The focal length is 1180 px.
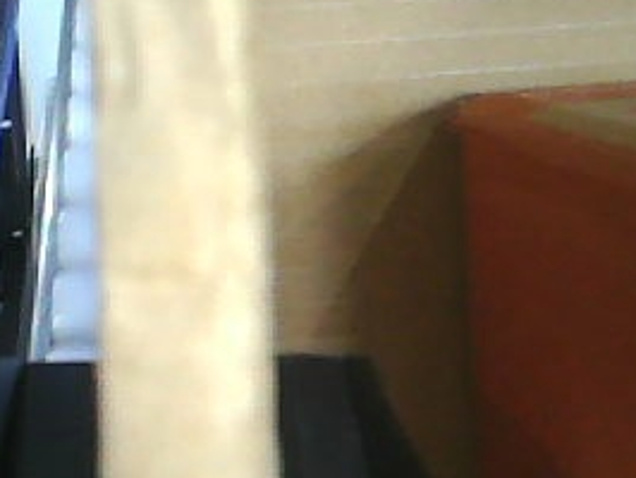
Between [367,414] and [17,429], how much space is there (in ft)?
0.098

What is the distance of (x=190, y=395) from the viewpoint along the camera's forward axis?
7.7 cm

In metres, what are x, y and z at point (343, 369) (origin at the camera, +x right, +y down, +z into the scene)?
(0.002, 0.011, 0.109)

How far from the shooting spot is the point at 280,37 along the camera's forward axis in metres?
0.259

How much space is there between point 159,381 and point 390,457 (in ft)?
0.095

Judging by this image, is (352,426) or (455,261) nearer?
(352,426)

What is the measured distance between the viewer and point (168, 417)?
0.253 ft

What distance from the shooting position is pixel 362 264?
27.0 centimetres

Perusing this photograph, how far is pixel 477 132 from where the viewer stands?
0.251 m

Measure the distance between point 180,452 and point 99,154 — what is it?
0.020 meters

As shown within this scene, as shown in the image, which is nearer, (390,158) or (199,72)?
(199,72)

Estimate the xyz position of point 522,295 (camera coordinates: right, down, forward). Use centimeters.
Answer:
(4.0, 1.1, 24.5)

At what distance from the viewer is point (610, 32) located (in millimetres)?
262

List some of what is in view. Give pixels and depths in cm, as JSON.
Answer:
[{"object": "upright tan cardboard wall", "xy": [178, 180], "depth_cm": 7.6}]

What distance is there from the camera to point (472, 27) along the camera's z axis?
0.851 feet

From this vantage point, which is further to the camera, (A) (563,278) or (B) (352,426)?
(A) (563,278)

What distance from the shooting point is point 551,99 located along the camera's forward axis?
0.239 metres

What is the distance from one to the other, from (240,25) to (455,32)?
190 mm
